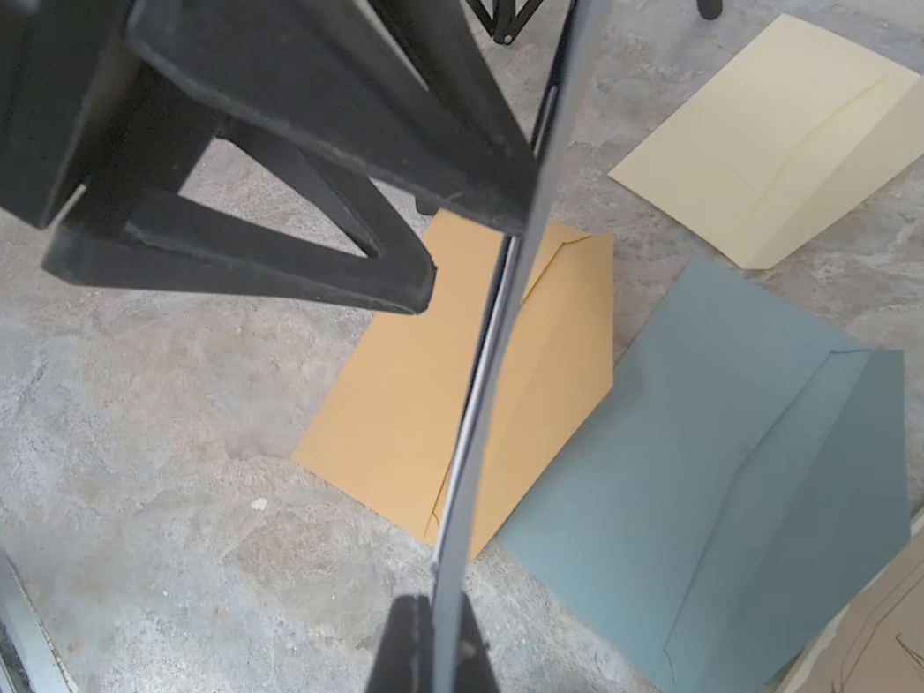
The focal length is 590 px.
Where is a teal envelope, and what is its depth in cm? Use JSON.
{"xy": [718, 509], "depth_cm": 32.2}
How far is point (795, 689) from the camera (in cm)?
28.0
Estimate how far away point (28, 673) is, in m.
0.328
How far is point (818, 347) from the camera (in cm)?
35.8
